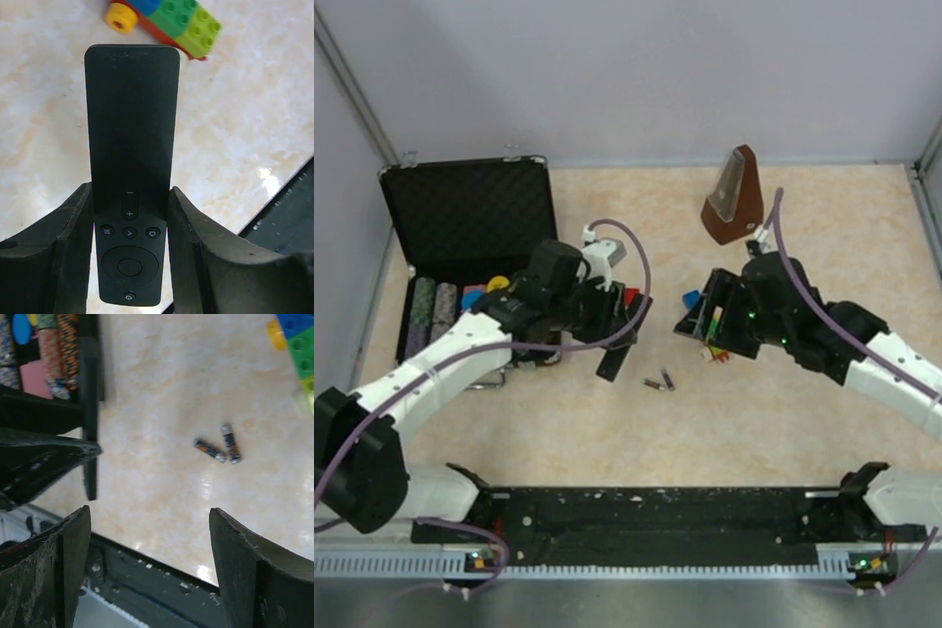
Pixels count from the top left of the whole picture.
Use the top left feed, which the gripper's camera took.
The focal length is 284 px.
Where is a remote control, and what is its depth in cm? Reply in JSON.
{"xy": [131, 117], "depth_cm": 12.0}
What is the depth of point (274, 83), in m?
0.361
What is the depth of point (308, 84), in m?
0.386
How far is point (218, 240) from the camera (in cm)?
7.9
